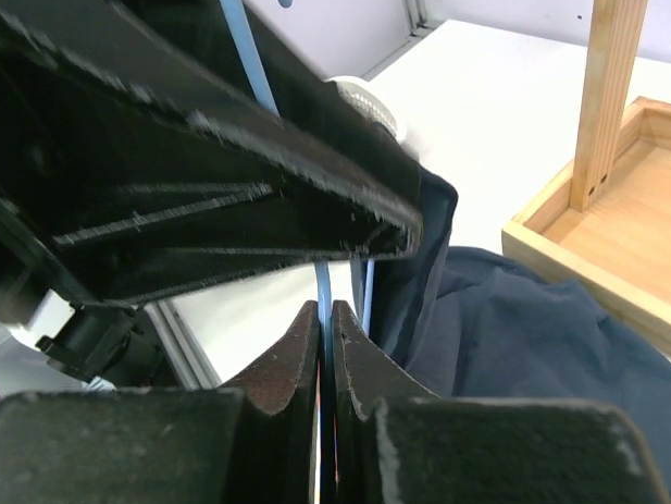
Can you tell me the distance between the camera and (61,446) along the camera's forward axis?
3.1cm

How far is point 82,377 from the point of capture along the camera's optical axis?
45.0 cm

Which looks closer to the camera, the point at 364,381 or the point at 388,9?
the point at 364,381

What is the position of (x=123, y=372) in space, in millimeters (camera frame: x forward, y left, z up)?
(501, 251, -143)

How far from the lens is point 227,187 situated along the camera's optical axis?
3.65 inches

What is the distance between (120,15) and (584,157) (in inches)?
17.47

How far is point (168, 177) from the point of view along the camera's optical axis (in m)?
0.092

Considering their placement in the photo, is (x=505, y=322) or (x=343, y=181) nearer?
(x=343, y=181)

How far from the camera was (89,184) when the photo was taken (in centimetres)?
9.6

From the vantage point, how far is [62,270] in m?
0.098

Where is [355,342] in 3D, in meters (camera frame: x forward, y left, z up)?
(0.107, -0.005, -0.023)

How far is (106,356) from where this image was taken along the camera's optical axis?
1.512ft

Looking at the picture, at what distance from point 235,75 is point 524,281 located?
1.178 feet

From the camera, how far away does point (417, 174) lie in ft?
0.381

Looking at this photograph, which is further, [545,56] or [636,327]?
[545,56]

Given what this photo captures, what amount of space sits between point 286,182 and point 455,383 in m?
0.350

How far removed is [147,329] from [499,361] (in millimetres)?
461
